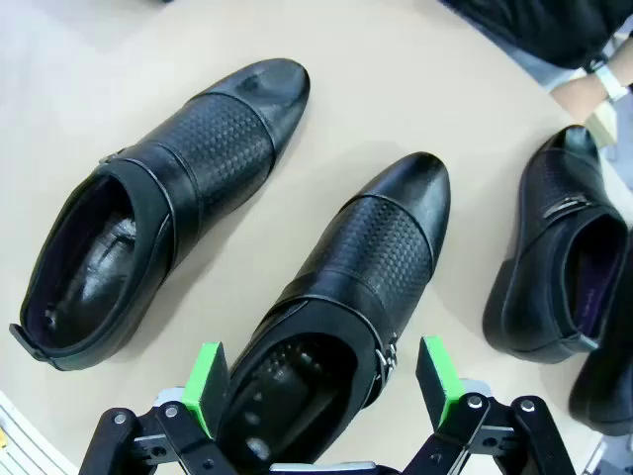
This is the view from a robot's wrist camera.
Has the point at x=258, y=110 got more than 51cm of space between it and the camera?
no

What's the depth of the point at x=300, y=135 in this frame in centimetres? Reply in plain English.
Maybe 27.8cm.

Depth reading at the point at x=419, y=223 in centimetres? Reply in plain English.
I'd say 23.7cm.

